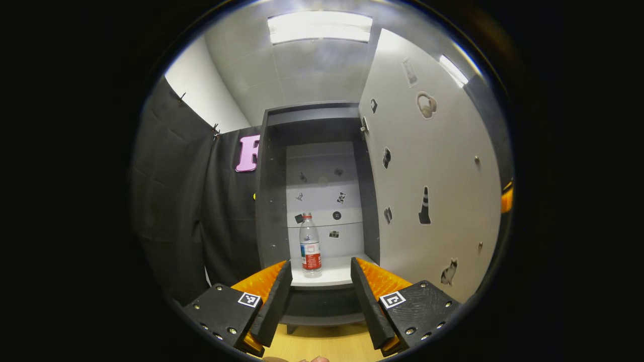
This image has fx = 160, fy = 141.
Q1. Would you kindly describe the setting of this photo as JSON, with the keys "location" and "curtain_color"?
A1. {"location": "indoors", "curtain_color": "black"}

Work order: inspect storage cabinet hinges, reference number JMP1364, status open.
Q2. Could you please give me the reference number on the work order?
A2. JMP1364

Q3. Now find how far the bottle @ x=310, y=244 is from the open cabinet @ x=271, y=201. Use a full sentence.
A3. The open cabinet @ x=271, y=201 and the bottle @ x=310, y=244 are 213 mm apart.

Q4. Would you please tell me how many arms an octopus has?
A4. Eight arms

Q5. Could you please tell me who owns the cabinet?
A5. The photo can't tell me that.

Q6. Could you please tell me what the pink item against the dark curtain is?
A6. A letter F

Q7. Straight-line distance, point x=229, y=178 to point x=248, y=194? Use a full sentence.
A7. The actual distance between point x=229, y=178 and point x=248, y=194 is close to 228 mm.

